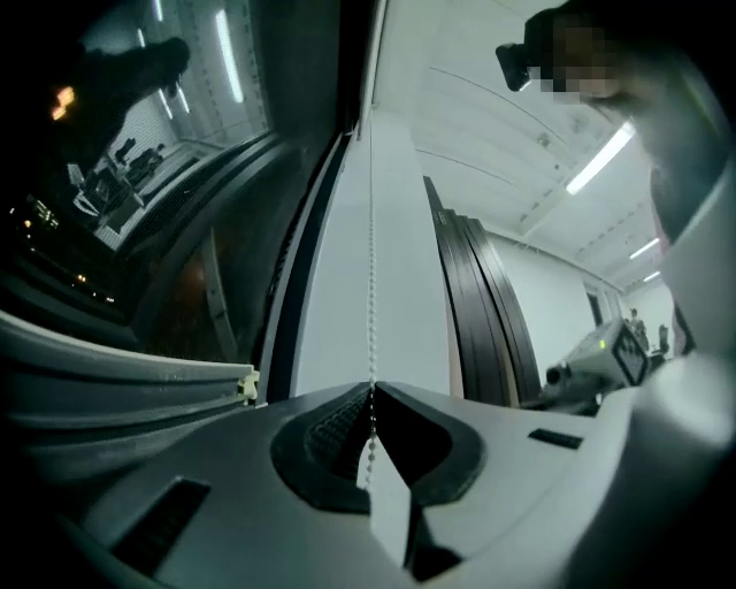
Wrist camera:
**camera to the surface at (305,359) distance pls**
Close to 0.244 m.

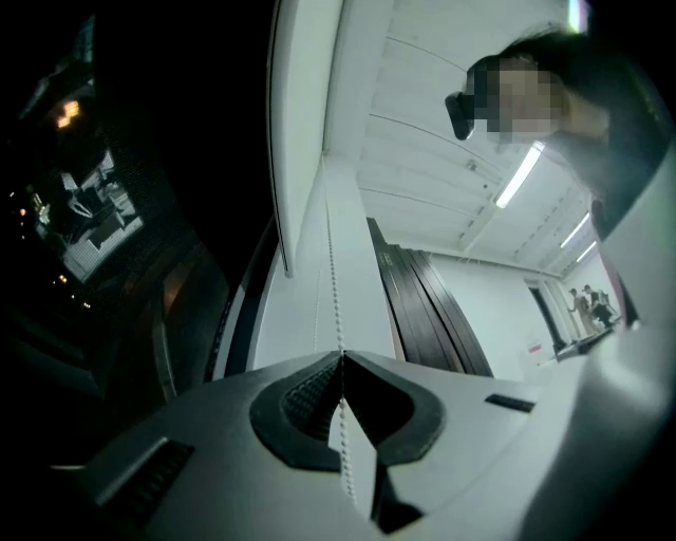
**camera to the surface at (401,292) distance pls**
Close to 0.445 m.

